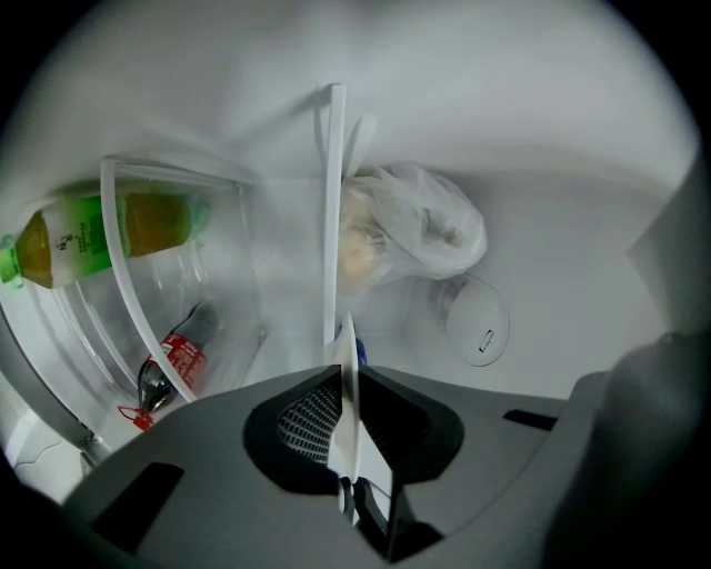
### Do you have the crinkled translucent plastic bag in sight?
Yes.

